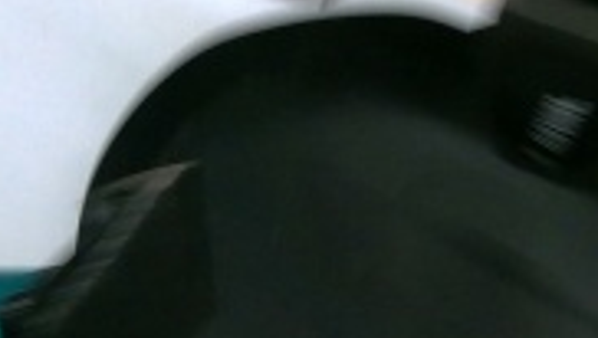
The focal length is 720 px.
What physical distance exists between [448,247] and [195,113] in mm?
98

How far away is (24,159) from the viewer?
265 mm

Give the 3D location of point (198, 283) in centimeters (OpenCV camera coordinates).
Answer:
(-1.3, 1.6, 10.0)

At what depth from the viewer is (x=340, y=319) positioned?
0.725ft

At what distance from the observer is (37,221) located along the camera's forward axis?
0.254 meters

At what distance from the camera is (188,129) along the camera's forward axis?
0.255 m

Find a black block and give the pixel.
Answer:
(570, 54)

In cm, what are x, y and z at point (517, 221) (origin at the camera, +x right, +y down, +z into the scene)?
(7.1, 1.7, 22.5)

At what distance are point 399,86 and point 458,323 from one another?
0.282ft

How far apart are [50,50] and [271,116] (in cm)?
9.2

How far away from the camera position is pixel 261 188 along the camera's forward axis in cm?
24.4

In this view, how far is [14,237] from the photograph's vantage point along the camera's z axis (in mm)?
252

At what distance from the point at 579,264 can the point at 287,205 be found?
0.317ft

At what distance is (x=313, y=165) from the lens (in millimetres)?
245

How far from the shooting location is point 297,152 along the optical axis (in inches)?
9.76
